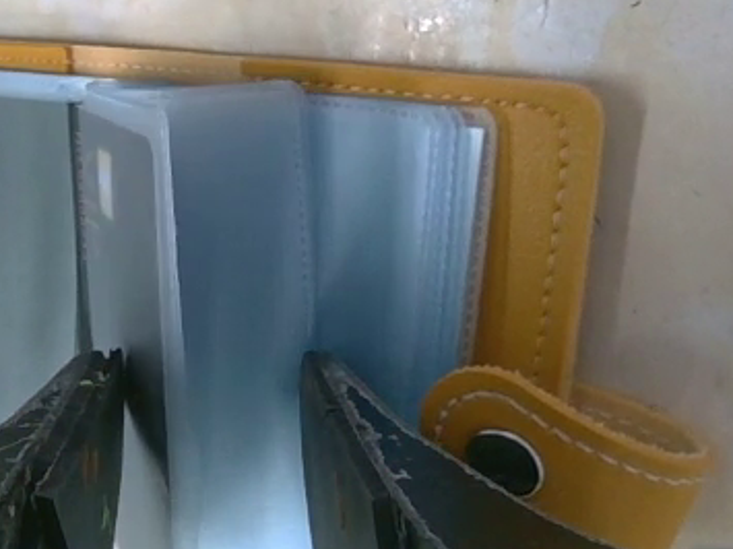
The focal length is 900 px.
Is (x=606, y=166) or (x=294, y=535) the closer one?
(x=606, y=166)

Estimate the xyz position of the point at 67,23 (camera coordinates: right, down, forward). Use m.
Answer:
(-0.059, -0.050, 0.169)

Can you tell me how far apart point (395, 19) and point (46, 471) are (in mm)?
81

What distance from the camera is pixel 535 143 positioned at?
0.12m

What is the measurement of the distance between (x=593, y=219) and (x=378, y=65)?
39 millimetres

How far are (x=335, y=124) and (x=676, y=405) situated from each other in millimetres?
61

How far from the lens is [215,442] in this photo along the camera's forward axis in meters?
0.14

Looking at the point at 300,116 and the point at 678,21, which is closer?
the point at 678,21

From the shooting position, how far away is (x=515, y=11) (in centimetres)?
12.3

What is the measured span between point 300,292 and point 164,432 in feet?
0.10

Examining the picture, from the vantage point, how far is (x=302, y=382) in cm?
14.3

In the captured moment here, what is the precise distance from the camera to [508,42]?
12.4cm

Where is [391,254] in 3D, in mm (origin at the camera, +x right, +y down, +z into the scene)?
(3, -3, 137)

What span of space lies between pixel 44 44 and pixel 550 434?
123 millimetres

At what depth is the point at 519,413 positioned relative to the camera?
118 mm

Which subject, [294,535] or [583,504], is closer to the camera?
[583,504]

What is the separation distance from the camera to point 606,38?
118 mm

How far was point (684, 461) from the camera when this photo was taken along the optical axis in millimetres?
115

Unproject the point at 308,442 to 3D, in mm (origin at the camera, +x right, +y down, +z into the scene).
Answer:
(-9, 25, 137)

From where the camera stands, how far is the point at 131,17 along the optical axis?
160 millimetres

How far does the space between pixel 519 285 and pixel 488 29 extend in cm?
3.6
